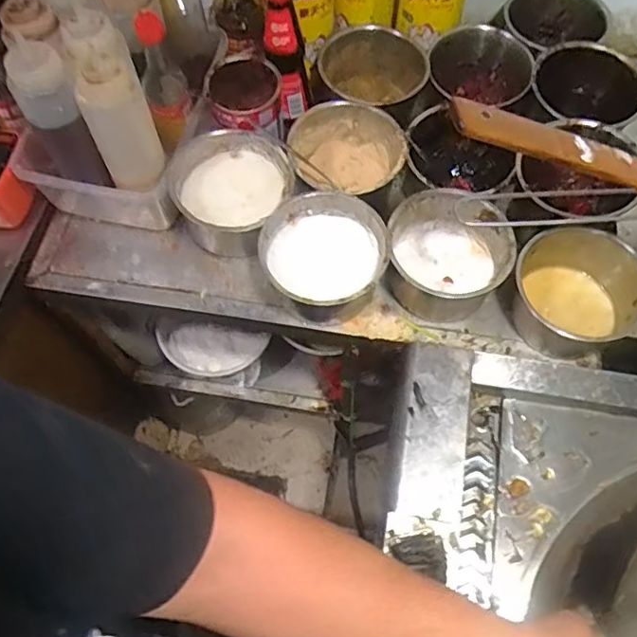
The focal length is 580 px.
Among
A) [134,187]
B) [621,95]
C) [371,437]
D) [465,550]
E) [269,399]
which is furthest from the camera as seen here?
[371,437]

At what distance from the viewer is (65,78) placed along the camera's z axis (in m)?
0.628

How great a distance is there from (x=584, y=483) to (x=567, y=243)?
0.996 feet

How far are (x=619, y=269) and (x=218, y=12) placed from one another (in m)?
0.659

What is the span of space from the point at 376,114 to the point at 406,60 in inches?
5.28

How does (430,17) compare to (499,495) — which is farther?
(430,17)

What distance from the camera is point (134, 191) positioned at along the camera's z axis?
0.753 meters

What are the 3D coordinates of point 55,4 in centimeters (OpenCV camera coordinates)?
(-33.7, -40.3, 75.4)

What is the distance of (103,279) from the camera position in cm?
80.6

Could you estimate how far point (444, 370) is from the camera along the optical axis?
2.346ft

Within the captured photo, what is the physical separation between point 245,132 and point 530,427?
53.5 cm

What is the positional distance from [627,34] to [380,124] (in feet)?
1.618

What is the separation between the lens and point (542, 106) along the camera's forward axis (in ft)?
2.689

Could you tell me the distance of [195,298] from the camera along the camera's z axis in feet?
2.576

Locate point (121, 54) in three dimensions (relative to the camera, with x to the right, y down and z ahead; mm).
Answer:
(-220, -295, 655)

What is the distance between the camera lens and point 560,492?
68.5 cm

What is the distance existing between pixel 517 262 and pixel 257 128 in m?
0.385

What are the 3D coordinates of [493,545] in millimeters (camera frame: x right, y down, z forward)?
(203, 263, 668)

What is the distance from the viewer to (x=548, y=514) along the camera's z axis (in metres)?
0.674

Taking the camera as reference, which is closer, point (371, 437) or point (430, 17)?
point (430, 17)

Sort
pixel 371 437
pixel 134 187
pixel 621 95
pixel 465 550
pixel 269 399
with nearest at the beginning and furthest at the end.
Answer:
pixel 465 550 < pixel 134 187 < pixel 621 95 < pixel 269 399 < pixel 371 437

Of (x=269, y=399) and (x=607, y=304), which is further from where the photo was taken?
(x=269, y=399)

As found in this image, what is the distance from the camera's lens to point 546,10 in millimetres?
935
